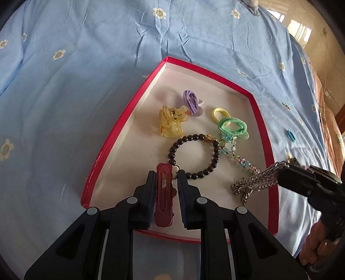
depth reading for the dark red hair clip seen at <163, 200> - 10.4 centimeters
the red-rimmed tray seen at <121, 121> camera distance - 12.8 centimeters
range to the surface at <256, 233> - 4.7 centimeters
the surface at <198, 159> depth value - 15.2 centimeters
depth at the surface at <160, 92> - 20.2 centimeters
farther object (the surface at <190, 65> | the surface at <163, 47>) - The surface at <163, 47>
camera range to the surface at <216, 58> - 34.4 centimeters
